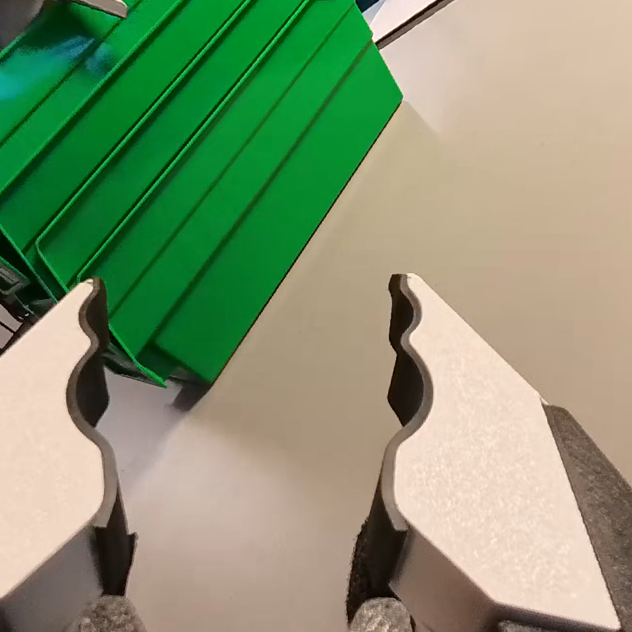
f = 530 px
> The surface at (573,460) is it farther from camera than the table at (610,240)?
no
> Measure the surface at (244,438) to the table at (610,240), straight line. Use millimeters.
170 mm
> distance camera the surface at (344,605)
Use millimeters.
164 mm
